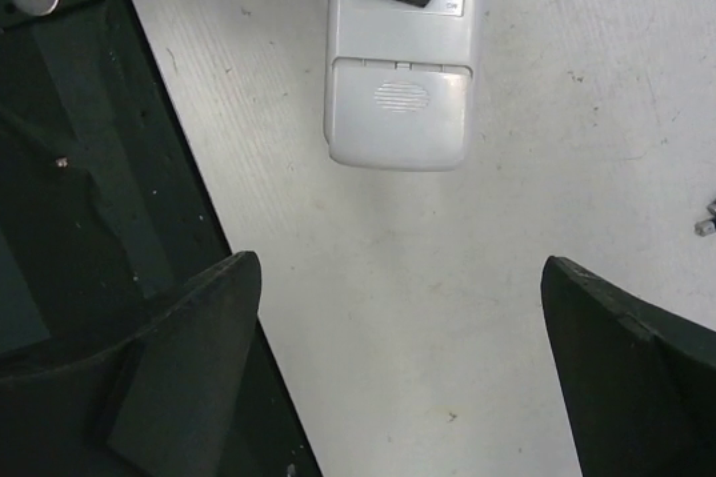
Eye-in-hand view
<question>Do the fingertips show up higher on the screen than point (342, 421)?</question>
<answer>yes</answer>
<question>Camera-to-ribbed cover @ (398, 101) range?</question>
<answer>0.181 m</answer>
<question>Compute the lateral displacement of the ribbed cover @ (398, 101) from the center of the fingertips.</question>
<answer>left: 0.001 m</answer>
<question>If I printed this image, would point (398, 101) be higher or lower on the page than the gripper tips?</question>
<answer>higher</answer>
